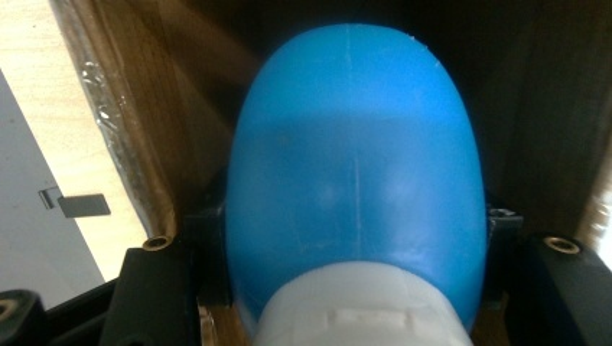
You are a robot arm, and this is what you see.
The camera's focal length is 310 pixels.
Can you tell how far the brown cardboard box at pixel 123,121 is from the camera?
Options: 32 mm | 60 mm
60 mm
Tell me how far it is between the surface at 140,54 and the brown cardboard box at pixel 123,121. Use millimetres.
17 mm
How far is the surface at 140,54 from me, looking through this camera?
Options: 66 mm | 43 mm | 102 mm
66 mm
